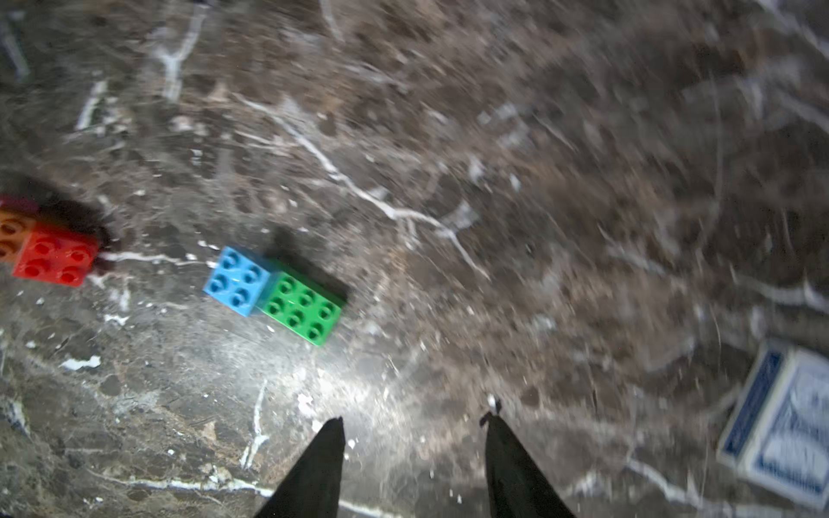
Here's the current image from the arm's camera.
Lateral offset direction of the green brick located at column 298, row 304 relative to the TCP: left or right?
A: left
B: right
A
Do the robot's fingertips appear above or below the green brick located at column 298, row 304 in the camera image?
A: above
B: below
B
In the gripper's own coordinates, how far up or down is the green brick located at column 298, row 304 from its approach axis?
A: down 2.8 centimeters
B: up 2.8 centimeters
A
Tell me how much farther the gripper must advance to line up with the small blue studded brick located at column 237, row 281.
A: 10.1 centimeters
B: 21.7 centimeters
A
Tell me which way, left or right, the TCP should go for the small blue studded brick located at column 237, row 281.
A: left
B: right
A
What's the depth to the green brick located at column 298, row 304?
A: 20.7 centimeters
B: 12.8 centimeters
A
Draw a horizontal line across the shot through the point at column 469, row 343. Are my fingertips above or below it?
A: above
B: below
B
